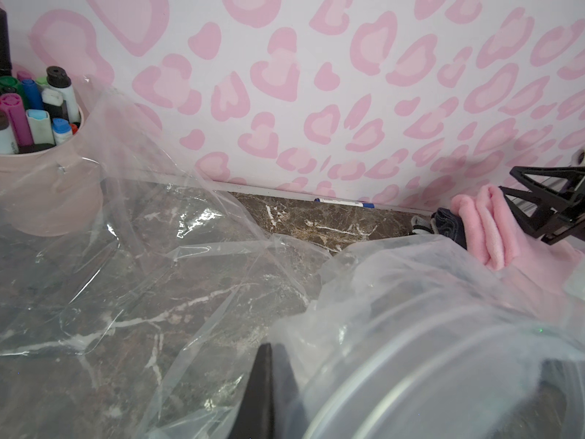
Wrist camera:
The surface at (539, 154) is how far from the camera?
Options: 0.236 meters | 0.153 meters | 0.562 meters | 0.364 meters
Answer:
0.562 meters
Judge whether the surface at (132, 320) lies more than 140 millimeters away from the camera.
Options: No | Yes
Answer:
Yes
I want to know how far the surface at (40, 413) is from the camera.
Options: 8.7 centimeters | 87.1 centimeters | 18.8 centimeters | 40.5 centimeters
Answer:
18.8 centimeters
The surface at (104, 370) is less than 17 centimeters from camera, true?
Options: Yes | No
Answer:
No
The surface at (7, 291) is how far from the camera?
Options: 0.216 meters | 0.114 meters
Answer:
0.216 meters
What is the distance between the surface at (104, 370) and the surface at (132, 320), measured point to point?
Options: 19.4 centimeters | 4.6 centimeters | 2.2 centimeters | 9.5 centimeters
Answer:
4.6 centimeters
